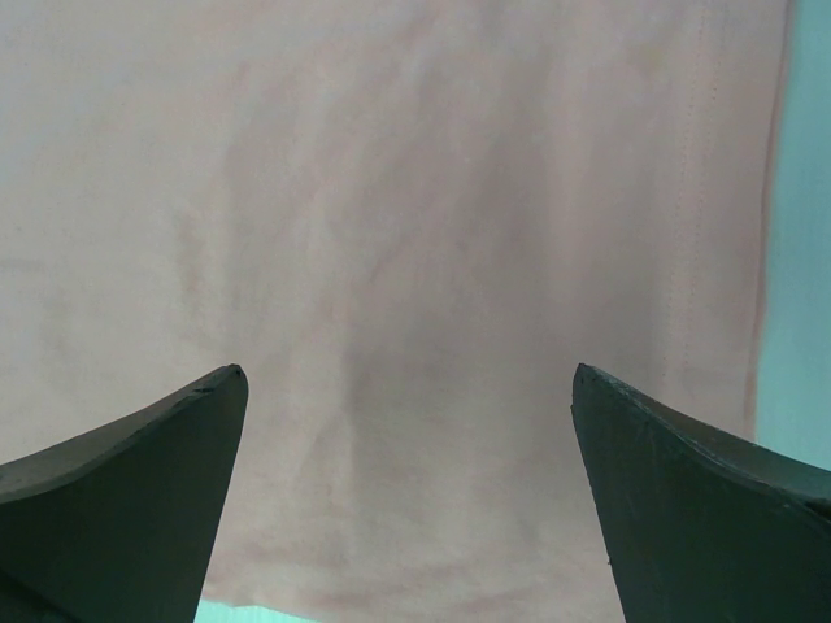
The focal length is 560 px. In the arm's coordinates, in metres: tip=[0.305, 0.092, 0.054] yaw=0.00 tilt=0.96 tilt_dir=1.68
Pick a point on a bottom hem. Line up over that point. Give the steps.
Bottom hem: at (762, 260)
Going straight down, the gripper lands at: (428, 372)
Error right in the image ≈ 0.107 m
Error up in the image ≈ 0.036 m
Image right, in the arm's axes = (cos(yaw), sin(yaw)) = (cos(0.00), sin(0.00)) = (1.000, 0.000)
Image up, in the arm's axes = (-sin(yaw), cos(yaw)) = (0.000, 1.000)
Move = error right × image right + error up × image up = 0.107 × (1.000, 0.000) + 0.036 × (0.000, 1.000) = (0.107, 0.036) m
New position = tip + move = (0.305, 0.092) + (0.107, 0.036) = (0.412, 0.128) m
Distance to move = √(0.107² + 0.036²) = 0.113 m
Lined up before the move (within 0.02 m)? 0.113 ≥ 0.02, so no
